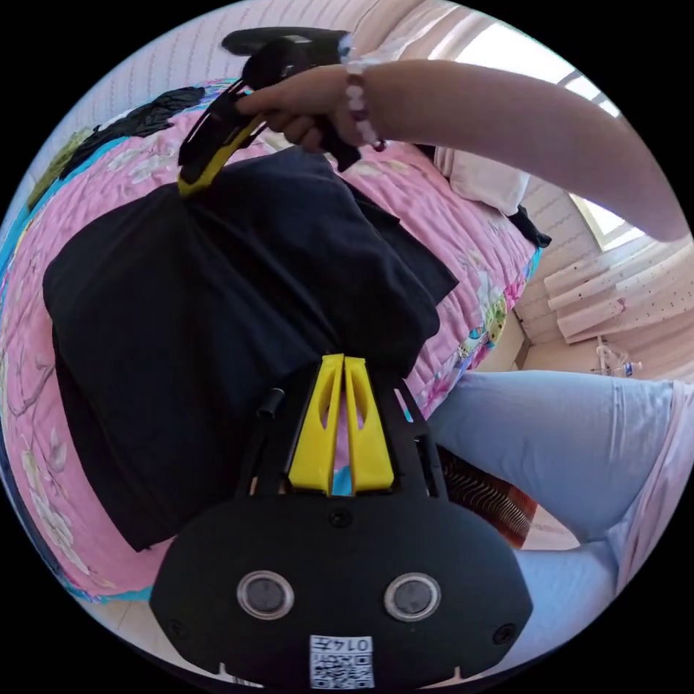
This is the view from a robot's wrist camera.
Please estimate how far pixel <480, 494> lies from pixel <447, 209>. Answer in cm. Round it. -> 68 centimeters
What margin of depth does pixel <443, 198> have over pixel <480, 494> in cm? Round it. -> 10 centimeters
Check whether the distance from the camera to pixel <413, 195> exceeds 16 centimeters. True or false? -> true
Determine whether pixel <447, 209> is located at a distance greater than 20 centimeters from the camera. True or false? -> true
